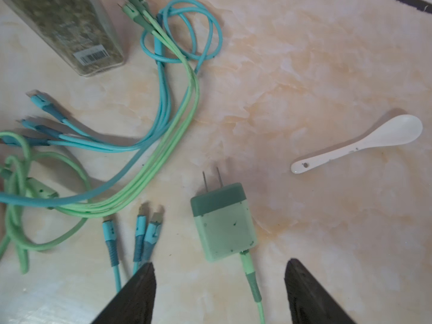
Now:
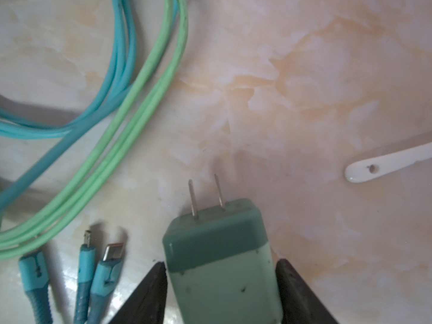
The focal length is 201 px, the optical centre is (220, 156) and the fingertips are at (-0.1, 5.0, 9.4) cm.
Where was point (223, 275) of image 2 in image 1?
[223, 216]
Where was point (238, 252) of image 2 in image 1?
[231, 203]
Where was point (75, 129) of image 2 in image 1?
[142, 145]
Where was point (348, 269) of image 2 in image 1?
[298, 227]
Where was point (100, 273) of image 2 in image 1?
[150, 228]
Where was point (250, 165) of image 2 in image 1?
[235, 165]
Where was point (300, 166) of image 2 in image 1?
[264, 165]
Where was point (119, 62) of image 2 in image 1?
[162, 111]
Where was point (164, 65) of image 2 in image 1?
[187, 112]
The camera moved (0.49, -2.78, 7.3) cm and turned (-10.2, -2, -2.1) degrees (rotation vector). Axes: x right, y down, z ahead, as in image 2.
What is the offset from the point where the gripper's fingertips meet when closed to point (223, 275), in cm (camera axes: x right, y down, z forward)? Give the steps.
Same point in image 1: (223, 216)
Lens distortion: small
With the camera's turn undone = (223, 216) rotated by (10.2, 2, 2.1) degrees = (228, 179)
Parallax in y = 179 - 275 = -96 px
Pixels from centre = 179 - 156 = 23 px
Depth = (focal length * move down - pixels from centre * move ahead) / parallax = (201 * (-2.78) - 23 * 7.3) / (-96) = (-558.78 - 167.9) / (-96) = -726.68 / (-96) = 7.6 cm
Right of the camera ~ 0.1 cm
Down from the camera ~ 4.2 cm
From the fingertips = (right, down, depth) - fingertips = (0.1, 4.2, 7.6) - (-0.1, 5.0, 9.4) = (0.2, -0.8, -1.8) cm
Would the fingertips close on that exact spot? maybe
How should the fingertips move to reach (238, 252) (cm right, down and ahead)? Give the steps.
Same point in image 1: (231, 203)
Lens distortion: small
With the camera's turn undone = (231, 203) rotated by (10.2, 2, 2.1) degrees = (237, 167)
Parallax in y = 167 - 252 = -85 px
Pixels from centre = 167 - 156 = 11 px
Depth = (focal length * move down - pixels from centre * move ahead) / parallax = (201 * (-2.78) - 11 * 7.3) / (-85) = (-558.78 - 80.3) / (-85) = -639.08 / (-85) = 7.5 cm
Right of the camera ~ 0.7 cm
Down from the camera ~ 3.4 cm
From the fingertips = (right, down, depth) - fingertips = (0.7, 3.4, 7.5) - (-0.1, 5.0, 9.4) = (0.8, -1.6, -1.9) cm
Would the fingertips close on that exact spot? no
